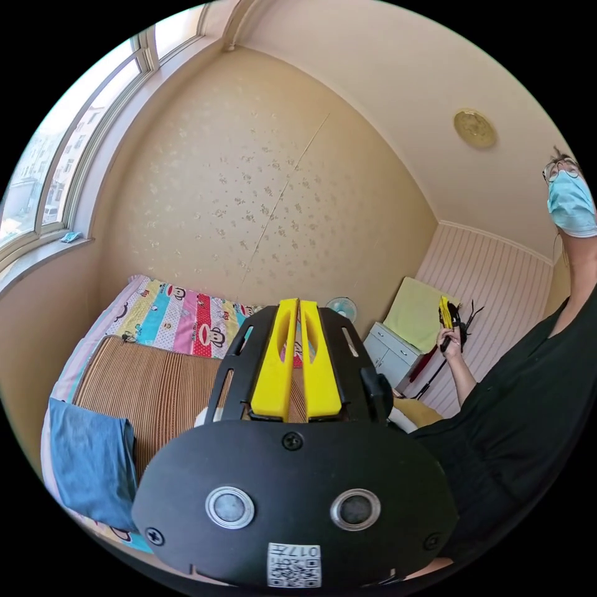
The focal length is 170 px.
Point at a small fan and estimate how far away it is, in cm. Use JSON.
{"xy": [342, 305], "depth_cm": 209.6}
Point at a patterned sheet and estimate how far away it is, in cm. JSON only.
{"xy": [150, 311], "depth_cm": 101.1}
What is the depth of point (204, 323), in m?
1.281
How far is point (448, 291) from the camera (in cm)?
250.7
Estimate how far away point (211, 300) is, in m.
1.640
